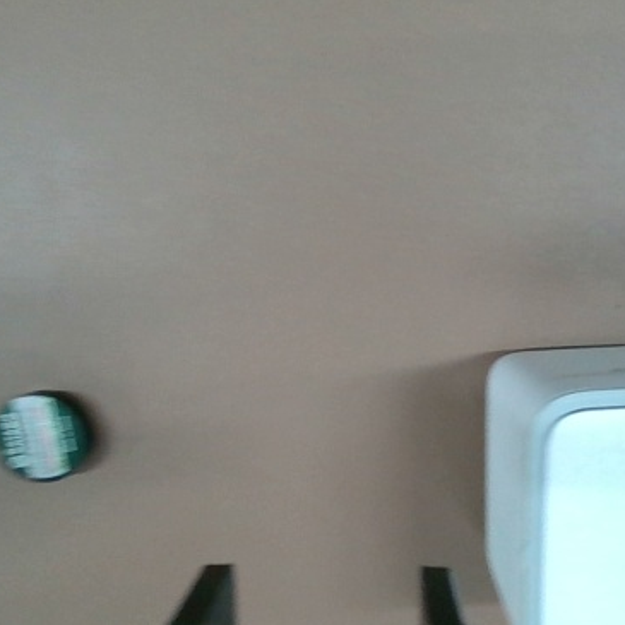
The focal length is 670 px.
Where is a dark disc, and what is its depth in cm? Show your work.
Pixel: (40, 435)
Opposite edges: (44, 392), (44, 482)
Size in pixels = 482 − 392 = 90 px
Physical size ≈ 5.2 cm
Distance from the camera = focal length × physical size ÷ size in pixels = 670 × 5.2 ÷ 90 = 38.7 cm
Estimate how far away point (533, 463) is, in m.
0.271
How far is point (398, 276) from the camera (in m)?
0.373
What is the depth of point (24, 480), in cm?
40.0
